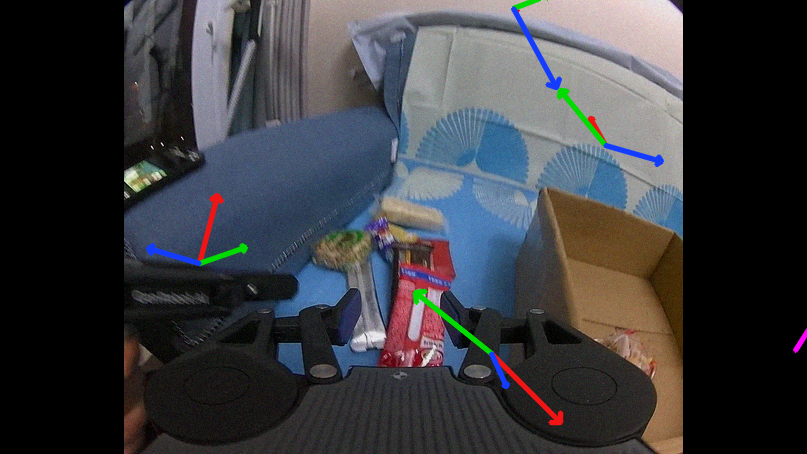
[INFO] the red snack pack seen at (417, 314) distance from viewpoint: 26.0cm
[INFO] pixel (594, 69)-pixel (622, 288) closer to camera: pixel (622, 288)
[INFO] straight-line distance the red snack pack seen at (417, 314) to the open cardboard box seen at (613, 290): 30.6cm
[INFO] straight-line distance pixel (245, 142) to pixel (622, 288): 58.6cm
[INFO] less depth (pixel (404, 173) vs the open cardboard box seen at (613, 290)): the open cardboard box seen at (613, 290)
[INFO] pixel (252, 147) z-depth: 28.0cm
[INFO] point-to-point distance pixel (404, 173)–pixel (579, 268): 45.7cm
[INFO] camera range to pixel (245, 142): 28.5cm
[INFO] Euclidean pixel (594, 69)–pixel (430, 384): 75.1cm
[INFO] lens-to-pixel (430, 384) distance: 5.3cm
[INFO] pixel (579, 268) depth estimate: 33.5cm
